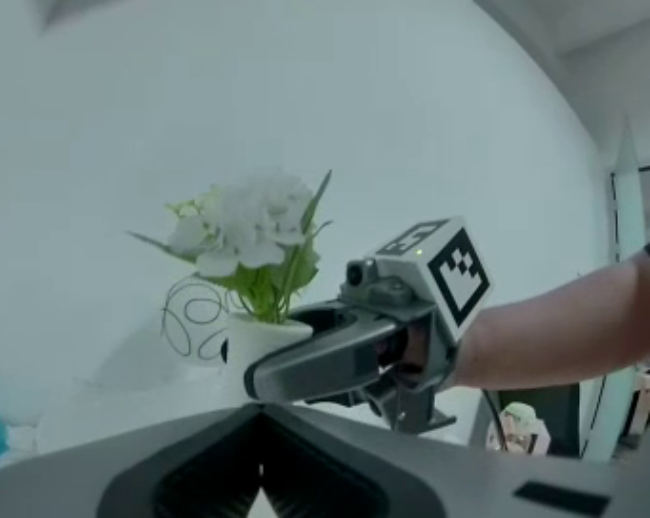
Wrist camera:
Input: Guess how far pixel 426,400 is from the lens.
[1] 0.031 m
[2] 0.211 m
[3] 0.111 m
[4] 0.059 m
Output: 2
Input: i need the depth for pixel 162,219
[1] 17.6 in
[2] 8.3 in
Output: 1
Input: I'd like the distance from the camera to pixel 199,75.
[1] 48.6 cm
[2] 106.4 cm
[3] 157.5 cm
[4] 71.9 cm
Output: 1
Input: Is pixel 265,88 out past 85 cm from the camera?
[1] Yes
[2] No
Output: 2
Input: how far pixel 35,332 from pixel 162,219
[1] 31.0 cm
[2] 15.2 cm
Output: 1
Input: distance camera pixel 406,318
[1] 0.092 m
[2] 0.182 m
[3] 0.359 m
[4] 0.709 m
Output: 2
